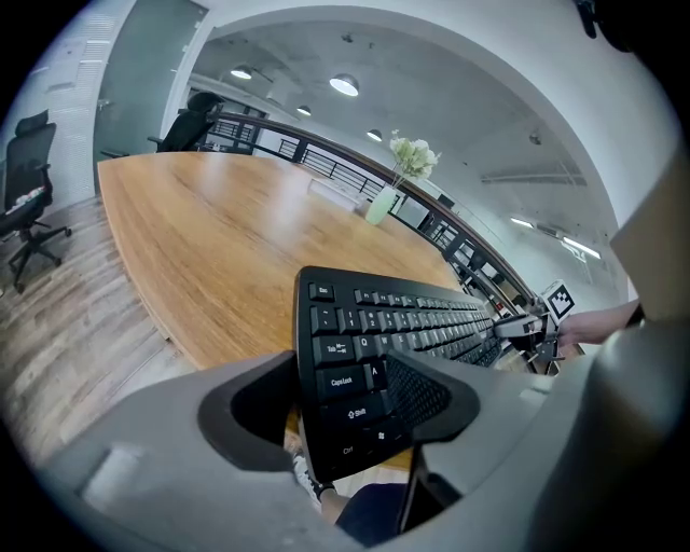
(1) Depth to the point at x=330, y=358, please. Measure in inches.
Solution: Somewhere near 3.9in.
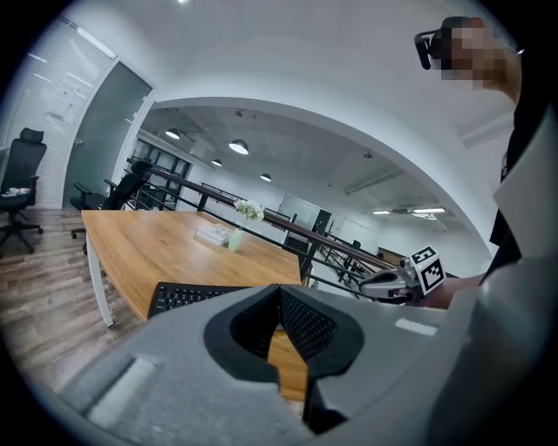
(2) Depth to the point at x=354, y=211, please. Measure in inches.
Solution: Somewhere near 237.8in.
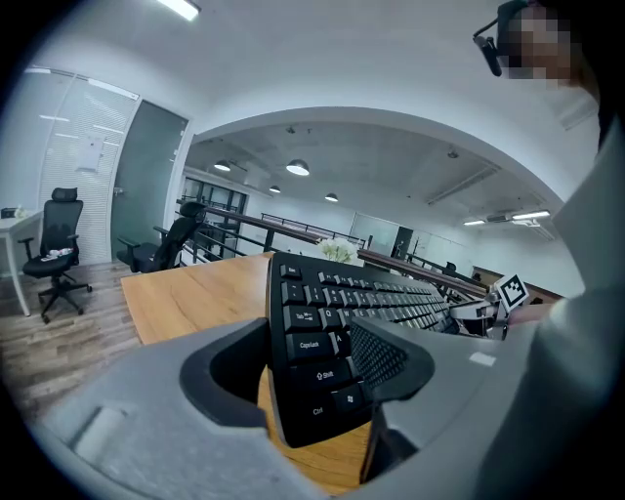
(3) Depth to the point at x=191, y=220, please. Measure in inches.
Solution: Somewhere near 41.9in.
